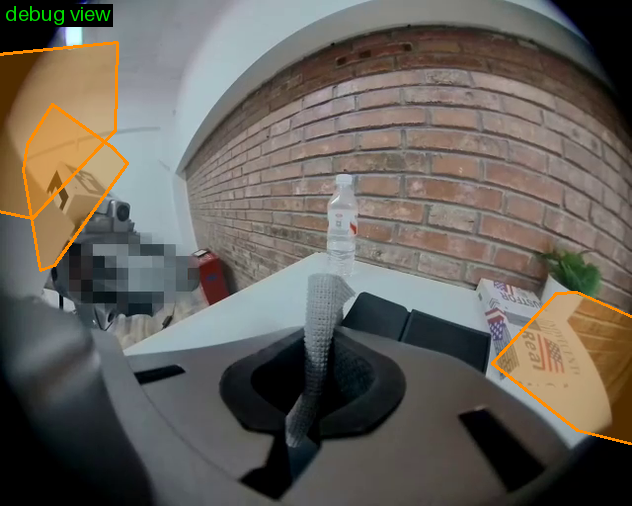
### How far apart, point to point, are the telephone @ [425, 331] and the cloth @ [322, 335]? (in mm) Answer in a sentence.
The vector from the telephone @ [425, 331] to the cloth @ [322, 335] has a length of 81 millimeters.

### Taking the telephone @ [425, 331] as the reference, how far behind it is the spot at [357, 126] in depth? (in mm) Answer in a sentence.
The depth of the spot at [357, 126] exceeds that of the telephone @ [425, 331] by 228 millimeters.

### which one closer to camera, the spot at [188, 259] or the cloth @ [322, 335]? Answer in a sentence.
Between the spot at [188, 259] and the cloth @ [322, 335], the lens is nearest to the cloth @ [322, 335].

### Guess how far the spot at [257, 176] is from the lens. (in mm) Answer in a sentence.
From the viewpoint of this photo, the spot at [257, 176] is 612 millimeters away.

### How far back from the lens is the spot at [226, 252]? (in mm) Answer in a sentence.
Relative to the camera, the spot at [226, 252] sits at a depth of 1105 millimeters.

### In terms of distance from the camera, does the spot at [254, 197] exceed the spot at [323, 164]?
yes

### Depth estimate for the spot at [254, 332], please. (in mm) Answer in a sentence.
From the lens, the spot at [254, 332] is about 202 millimeters away.

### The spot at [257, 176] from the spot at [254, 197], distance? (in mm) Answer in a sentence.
The actual distance between the spot at [257, 176] and the spot at [254, 197] is close to 101 millimeters.

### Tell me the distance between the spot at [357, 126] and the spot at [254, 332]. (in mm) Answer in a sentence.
A string stretched from the spot at [357, 126] to the spot at [254, 332] would measure 511 millimeters.

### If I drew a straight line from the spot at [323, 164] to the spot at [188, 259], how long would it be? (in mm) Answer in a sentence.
Taking depth into account, the spot at [323, 164] and the spot at [188, 259] are 424 millimeters apart.

